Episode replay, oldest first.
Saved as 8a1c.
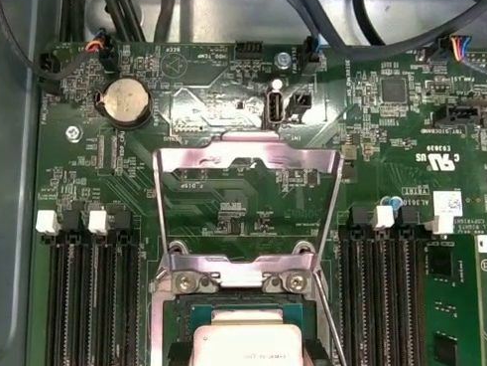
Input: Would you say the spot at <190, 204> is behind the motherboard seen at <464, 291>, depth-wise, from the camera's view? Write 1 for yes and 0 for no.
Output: 1
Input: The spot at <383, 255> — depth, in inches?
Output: 6.7
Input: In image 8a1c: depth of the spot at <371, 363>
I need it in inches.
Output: 6.5
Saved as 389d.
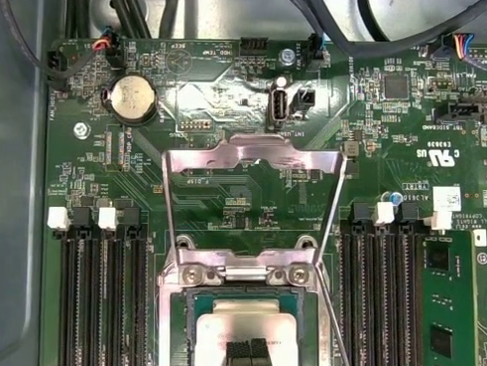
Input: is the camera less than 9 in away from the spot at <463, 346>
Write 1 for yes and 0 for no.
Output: 1
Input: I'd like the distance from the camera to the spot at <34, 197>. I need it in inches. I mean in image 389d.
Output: 6.5
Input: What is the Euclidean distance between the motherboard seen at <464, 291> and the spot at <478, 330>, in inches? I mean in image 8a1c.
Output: 0.6
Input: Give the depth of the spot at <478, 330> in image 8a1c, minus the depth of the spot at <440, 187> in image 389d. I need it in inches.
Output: -1.8
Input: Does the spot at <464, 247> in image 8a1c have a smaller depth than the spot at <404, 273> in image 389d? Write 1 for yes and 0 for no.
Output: 1
